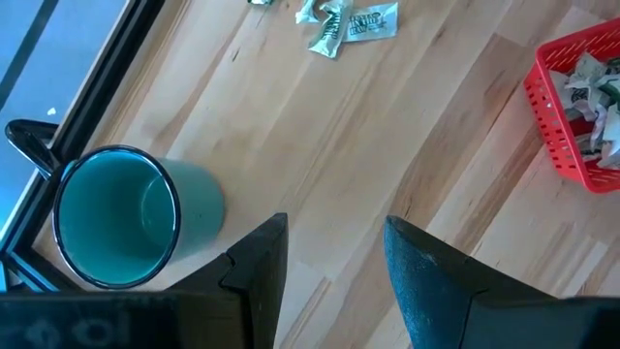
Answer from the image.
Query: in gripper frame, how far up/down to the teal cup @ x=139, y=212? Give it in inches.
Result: Down: 3.6 inches.
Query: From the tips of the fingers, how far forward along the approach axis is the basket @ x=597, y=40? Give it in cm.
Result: 16.0 centimeters.
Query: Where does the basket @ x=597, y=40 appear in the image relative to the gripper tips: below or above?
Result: Above.
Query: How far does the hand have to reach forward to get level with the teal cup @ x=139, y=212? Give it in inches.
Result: 7.7 inches.
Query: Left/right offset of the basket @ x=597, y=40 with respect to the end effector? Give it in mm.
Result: Right: 204 millimeters.
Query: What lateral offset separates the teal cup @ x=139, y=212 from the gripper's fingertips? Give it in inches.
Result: Left: 7.5 inches.
